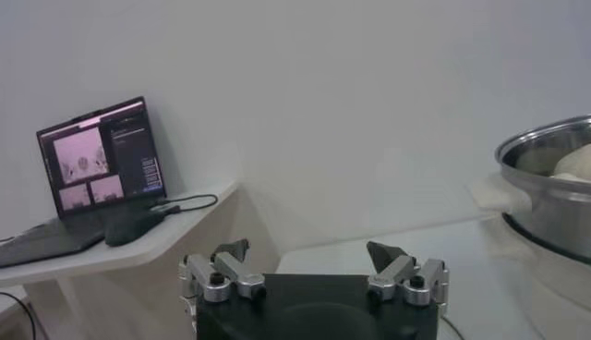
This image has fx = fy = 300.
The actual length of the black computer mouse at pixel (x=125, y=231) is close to 11 cm.
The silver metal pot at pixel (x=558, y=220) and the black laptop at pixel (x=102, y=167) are 89 cm apart.
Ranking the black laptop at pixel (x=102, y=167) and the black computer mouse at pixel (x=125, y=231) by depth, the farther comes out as the black laptop.
